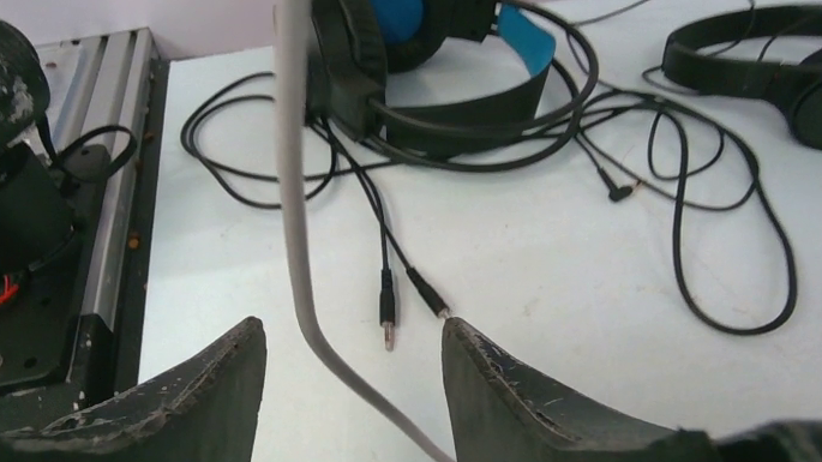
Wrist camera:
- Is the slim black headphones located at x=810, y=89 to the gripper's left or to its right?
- Right
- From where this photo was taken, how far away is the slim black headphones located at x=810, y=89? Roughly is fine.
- 0.31 meters
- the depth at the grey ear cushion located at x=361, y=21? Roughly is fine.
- 0.32 meters
